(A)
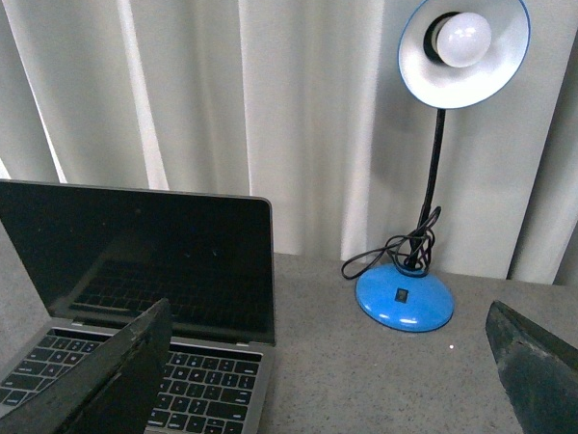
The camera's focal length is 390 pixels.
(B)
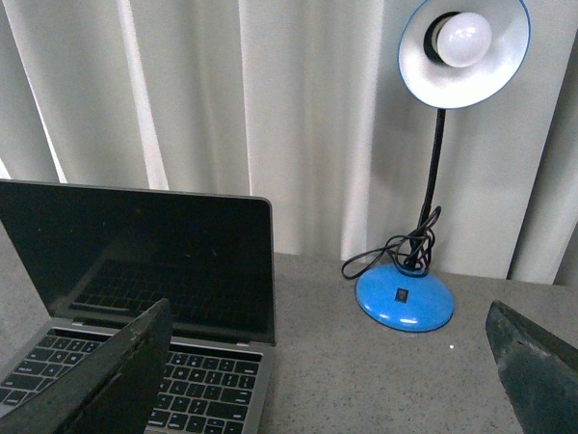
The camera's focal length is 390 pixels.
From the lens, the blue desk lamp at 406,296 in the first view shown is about 528 millimeters away.
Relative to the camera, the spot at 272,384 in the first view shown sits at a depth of 435 millimeters.
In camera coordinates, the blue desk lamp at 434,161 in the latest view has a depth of 503 millimeters.
